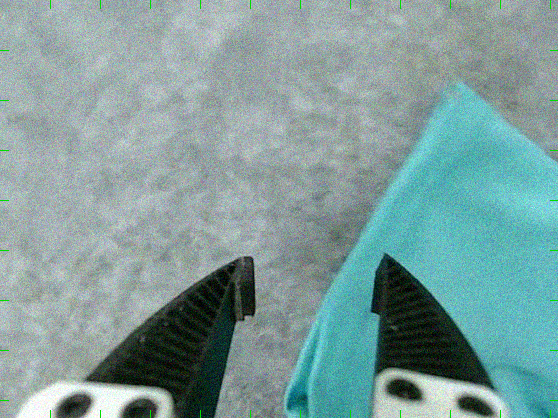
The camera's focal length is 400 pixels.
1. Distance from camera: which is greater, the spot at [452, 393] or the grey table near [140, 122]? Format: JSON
{"value": "grey table near [140, 122]"}
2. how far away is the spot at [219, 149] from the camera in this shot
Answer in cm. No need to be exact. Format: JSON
{"value_cm": 15}
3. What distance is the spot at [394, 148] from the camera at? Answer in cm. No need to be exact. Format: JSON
{"value_cm": 16}
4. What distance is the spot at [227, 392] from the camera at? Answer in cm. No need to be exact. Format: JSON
{"value_cm": 17}
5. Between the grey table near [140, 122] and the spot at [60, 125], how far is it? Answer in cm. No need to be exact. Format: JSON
{"value_cm": 3}
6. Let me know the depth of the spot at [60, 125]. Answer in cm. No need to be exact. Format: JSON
{"value_cm": 15}
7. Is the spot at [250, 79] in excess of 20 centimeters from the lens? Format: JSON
{"value": false}
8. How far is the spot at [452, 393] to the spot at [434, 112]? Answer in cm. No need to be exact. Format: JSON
{"value_cm": 11}
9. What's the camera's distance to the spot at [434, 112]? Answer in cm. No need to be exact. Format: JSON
{"value_cm": 16}
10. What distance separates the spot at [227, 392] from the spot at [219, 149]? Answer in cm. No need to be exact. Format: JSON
{"value_cm": 10}
